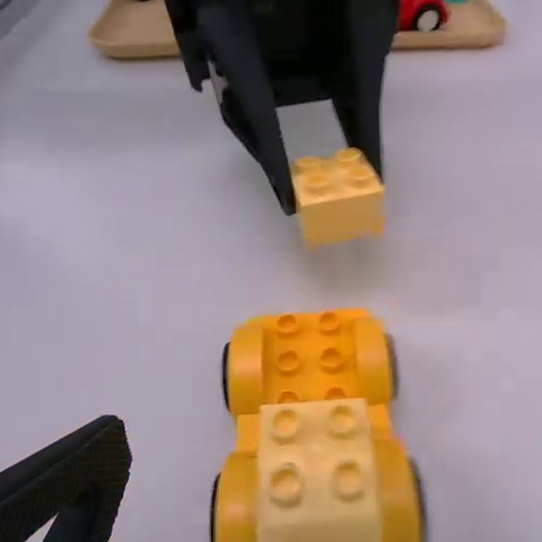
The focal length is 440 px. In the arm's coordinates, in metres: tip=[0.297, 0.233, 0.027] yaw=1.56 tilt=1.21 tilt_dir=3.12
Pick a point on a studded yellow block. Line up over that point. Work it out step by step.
Studded yellow block: at (338, 189)
Where the gripper would land: (339, 481)
Error right in the picture ≈ -0.001 m
Error up in the picture ≈ 0.095 m
Picture right, in the arm's axes = (cos(yaw), sin(yaw)) = (cos(1.56), sin(1.56)) = (0.011, 1.000)
Picture up, in the arm's axes = (-sin(yaw), cos(yaw)) = (-1.000, 0.011)
Move = error right * picture right + error up * picture up = -0.001 * (0.011, 1.000) + 0.095 * (-1.000, 0.011) = (-0.095, 0.000) m
New position = tip + move = (0.297, 0.233) + (-0.095, 0.000) = (0.202, 0.233) m
Length of the move = sqrt((-0.095)^2 + 0.000^2) = 0.095 m
Lined up before the move (within 0.02 m)? 0.095 >= 0.02, so no
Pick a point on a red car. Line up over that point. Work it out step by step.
Red car: at (422, 16)
Where the gripper would land: (339, 481)
Error right in the picture ≈ 0.076 m
Error up in the picture ≈ 0.404 m
Picture right, in the arm's axes = (cos(yaw), sin(yaw)) = (cos(1.56), sin(1.56)) = (0.011, 1.000)
Picture up, in the arm's axes = (-sin(yaw), cos(yaw)) = (-1.000, 0.011)
Move = error right * picture right + error up * picture up = 0.076 * (0.011, 1.000) + 0.404 * (-1.000, 0.011) = (-0.403, 0.080) m
New position = tip + move = (0.297, 0.233) + (-0.403, 0.080) = (-0.106, 0.313) m
Length of the move = sqrt((-0.403)^2 + 0.080^2) = 0.411 m
Lined up before the move (within 0.02 m)? 0.411 >= 0.02, so no
